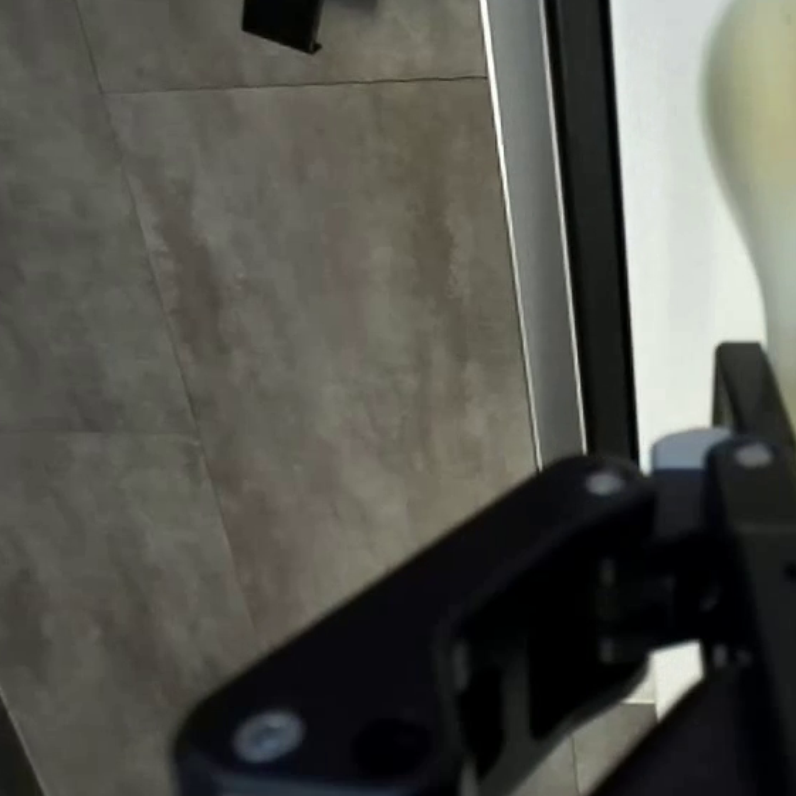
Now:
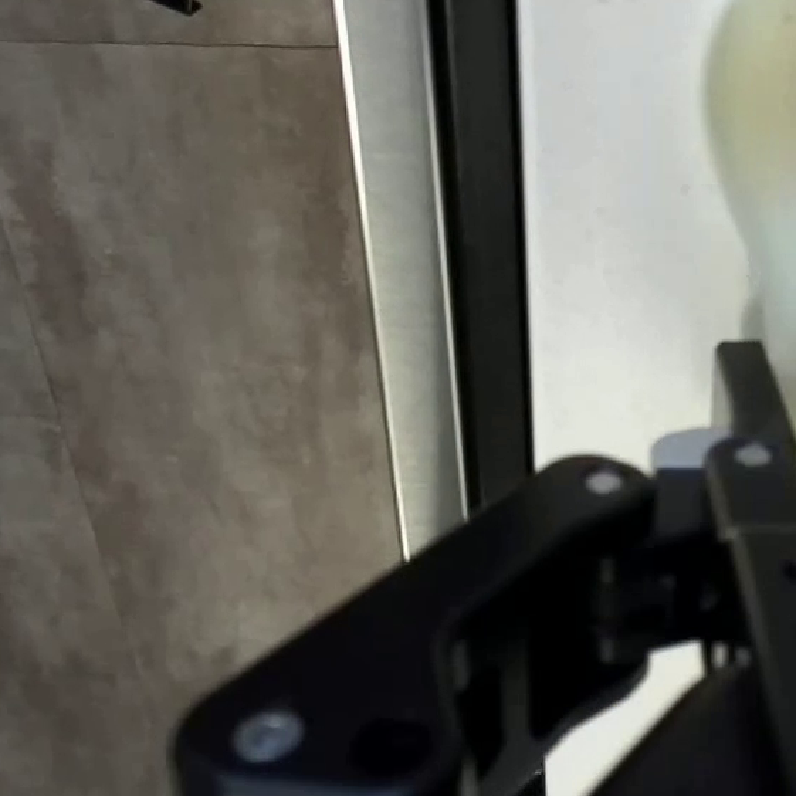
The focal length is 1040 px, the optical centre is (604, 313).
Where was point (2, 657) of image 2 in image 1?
[147, 663]
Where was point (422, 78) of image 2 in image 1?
[539, 8]
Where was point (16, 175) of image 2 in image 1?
[160, 210]
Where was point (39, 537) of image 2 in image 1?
[180, 546]
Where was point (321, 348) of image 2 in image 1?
[430, 358]
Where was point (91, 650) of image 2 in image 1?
[226, 655]
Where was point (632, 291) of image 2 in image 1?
[691, 123]
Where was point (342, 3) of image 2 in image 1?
out of view
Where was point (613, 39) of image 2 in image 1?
out of view
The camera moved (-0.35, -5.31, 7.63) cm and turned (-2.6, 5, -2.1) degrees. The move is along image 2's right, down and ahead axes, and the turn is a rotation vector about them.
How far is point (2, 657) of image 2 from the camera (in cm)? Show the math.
Match in image 1: (147, 663)
Lens distortion: small
With the camera's turn undone = (147, 663) rotated by (2.6, -5, 2.1) degrees = (29, 606)
Shift in y = 606 - 657 = -51 px
Pixels from centre = 606 - 313 = 293 px
Depth = (focal length × move down - pixels from centre × move ahead) / shift = (1040 × (-5.31) - 293 × 7.63) / (-51) = (-5522.4 - 2235.59) / (-51) = -7757.99 / (-51) = 152.1 cm
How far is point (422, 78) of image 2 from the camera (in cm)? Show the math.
Match in image 1: (539, 8)
Lens distortion: small
With the camera's turn undone = (539, 8) rotated by (2.6, -5, 2.1) degrees = (458, -51)
Shift in y = -51 - 78 = -129 px
Pixels from centre = -51 - 313 = -364 px
Depth = (focal length × move down - pixels from centre × move ahead) / shift = (1040 × (-5.31) - (-364) × 7.63) / (-129) = (-5522.4 - (-2777.32)) / (-129) = -2745.08 / (-129) = 21.3 cm
